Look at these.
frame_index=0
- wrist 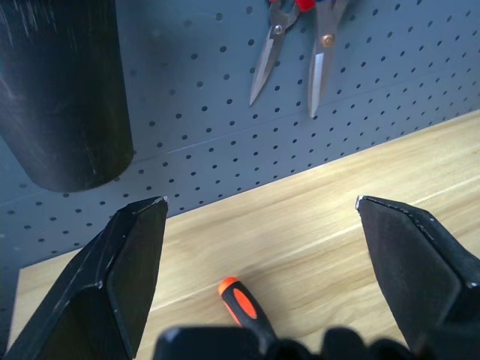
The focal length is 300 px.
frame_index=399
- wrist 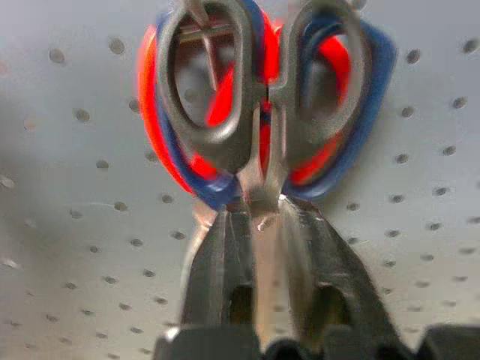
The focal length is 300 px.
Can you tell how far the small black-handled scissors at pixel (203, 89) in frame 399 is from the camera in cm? 12.3
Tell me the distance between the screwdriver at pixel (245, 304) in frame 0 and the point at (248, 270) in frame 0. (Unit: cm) 4.3
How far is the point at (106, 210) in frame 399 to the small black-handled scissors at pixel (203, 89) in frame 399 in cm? 8.2
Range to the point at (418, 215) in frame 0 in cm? 7.8
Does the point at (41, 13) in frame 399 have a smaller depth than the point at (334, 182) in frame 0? Yes
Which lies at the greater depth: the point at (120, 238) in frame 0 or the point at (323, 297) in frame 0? point at (323, 297) in frame 0
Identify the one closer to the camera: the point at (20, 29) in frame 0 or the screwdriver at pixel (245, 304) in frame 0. point at (20, 29) in frame 0
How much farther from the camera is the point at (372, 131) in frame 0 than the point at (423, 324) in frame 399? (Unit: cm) 15.6
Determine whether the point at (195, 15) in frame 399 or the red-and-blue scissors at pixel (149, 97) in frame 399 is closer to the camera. point at (195, 15) in frame 399
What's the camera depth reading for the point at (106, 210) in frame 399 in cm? 15.4
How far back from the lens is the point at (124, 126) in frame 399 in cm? 13.2
